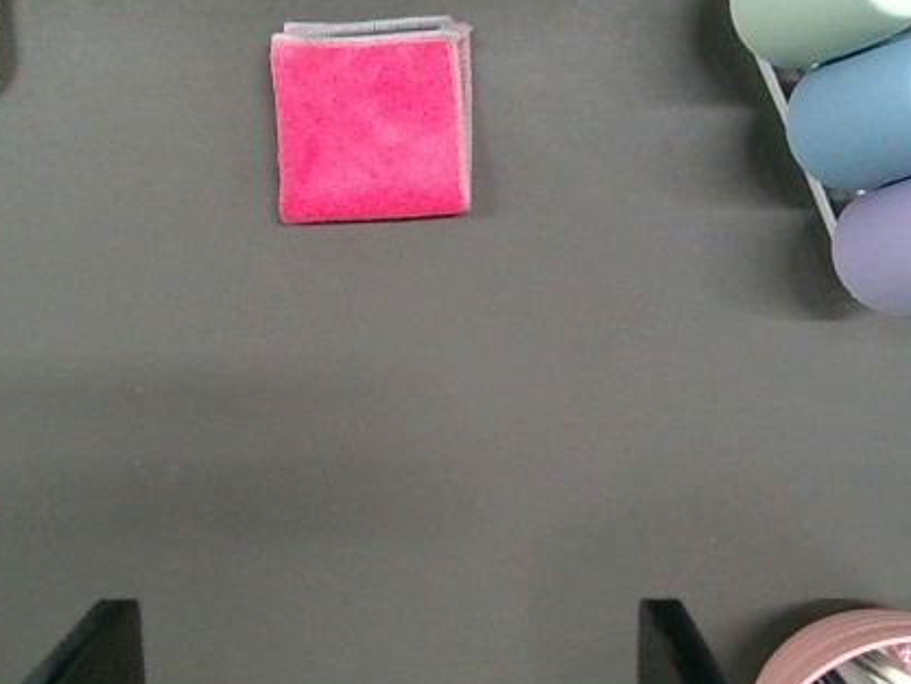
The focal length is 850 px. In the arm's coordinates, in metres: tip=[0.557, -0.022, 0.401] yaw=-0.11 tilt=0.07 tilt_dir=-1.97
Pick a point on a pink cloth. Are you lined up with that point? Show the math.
Pink cloth: at (372, 97)
Going straight down, the gripper lands at: (419, 312)
Offset right in the image: about -0.026 m
Offset up in the image: about 0.137 m
Image right, in the arm's axes = (cos(yaw), sin(yaw)) = (cos(-0.11), sin(-0.11)) = (0.994, -0.110)
Image up, in the arm's axes = (-sin(yaw), cos(yaw)) = (0.110, 0.994)
Move = offset right * image right + offset up * image up = -0.026 * (0.994, -0.110) + 0.137 * (0.110, 0.994) = (-0.011, 0.139) m
New position = tip + move = (0.557, -0.022) + (-0.011, 0.139) = (0.546, 0.117) m
Distance to move = sqrt((-0.011)^2 + 0.139^2) = 0.139 m
Lined up (within 0.02 m)? 0.139 >= 0.02, so no
